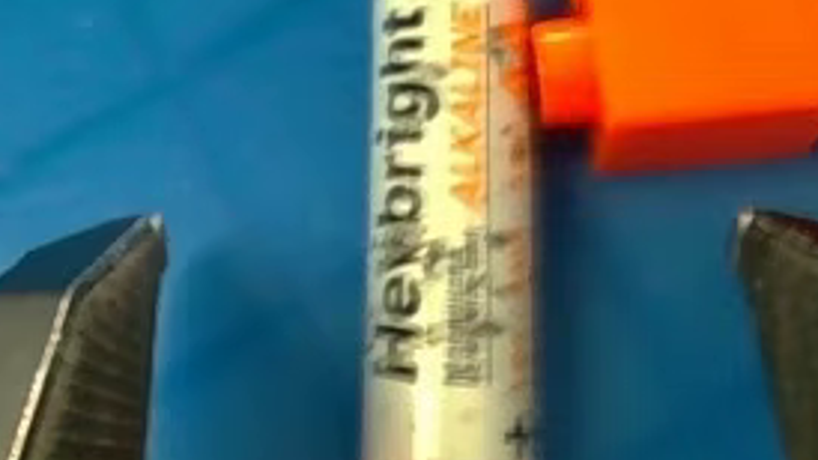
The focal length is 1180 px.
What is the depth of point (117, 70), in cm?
12.8
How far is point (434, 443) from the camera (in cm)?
9.7
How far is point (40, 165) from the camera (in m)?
0.126
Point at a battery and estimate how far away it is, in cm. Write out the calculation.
Position in the image: (452, 153)
Edge pixels: (371, 222), (532, 222)
Span in pixels = 532 - 371 = 161 px
Actual span ≈ 1.4 cm
Depth = focal length × actual span / span in pixels = 1180 × 1.4 / 161 = 10.3 cm
